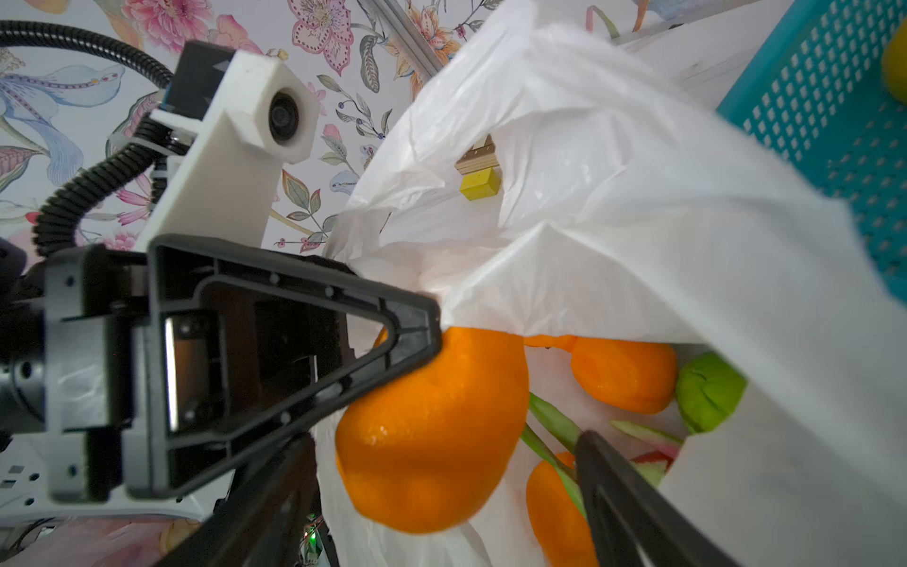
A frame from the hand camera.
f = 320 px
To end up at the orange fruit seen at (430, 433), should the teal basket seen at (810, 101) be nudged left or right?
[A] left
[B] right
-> [A] left
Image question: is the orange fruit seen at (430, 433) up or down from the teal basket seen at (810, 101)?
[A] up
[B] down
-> [B] down
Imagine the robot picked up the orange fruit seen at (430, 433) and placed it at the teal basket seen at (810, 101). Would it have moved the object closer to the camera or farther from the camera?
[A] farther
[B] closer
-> [A] farther
